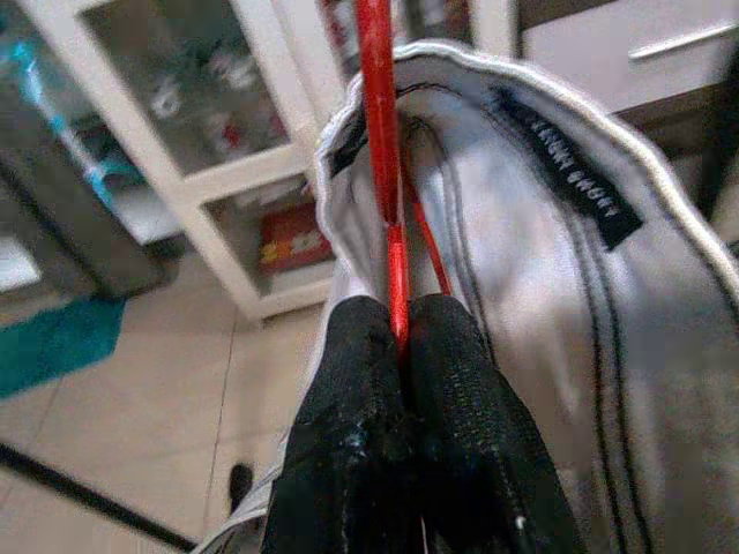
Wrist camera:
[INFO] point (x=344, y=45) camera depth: 802mm
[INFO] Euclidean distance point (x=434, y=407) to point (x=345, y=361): 15mm
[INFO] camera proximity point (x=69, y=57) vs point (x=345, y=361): Point (x=345, y=361)
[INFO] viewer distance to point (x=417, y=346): 77mm
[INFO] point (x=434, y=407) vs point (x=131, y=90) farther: Point (x=131, y=90)
